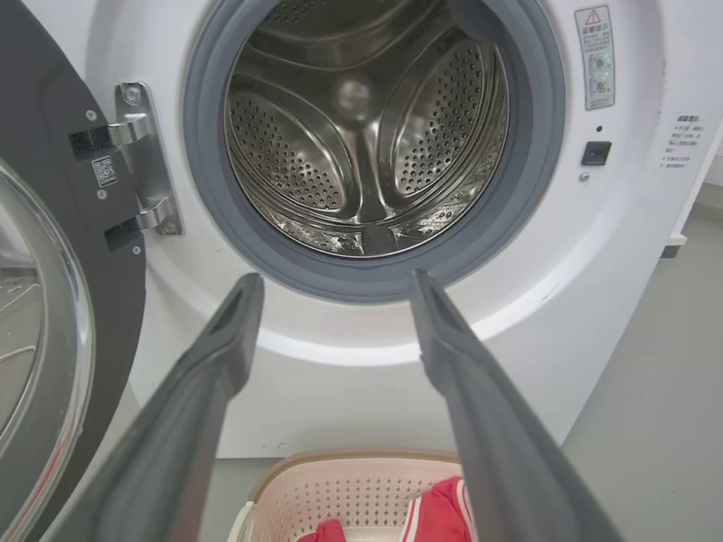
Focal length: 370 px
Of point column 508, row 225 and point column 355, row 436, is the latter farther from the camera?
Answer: Yes.
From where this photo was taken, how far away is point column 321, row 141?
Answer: 0.707 meters.
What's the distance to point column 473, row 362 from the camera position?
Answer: 0.075 meters.
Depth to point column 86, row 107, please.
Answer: 0.248 meters.
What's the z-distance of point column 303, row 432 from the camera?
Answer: 0.531 meters.
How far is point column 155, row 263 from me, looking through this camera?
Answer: 0.374 meters.
